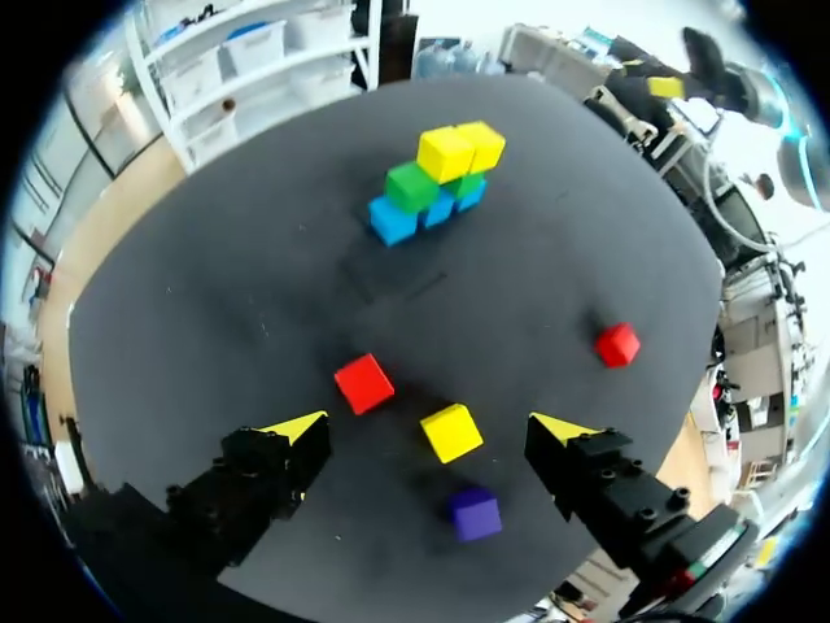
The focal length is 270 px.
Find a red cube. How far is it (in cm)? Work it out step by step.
Location: (365, 383)
Endpoints: (351, 362), (376, 404)
Size in pixels = sqrt((376 - 351)^2 + (404 - 362)^2) = 49 px
Actual size ≈ 3.2 cm
Depth = focal length * actual size / size in pixels = 270 * 3.2 / 49 = 17.6 cm
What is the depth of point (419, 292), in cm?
22.3
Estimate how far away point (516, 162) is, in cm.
30.1
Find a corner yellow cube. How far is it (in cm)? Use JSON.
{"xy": [488, 142], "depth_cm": 17.6}
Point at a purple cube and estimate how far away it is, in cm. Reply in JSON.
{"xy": [476, 519], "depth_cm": 14.5}
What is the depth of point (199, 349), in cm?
18.0
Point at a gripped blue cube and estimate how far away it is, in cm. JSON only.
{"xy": [393, 226], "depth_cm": 21.4}
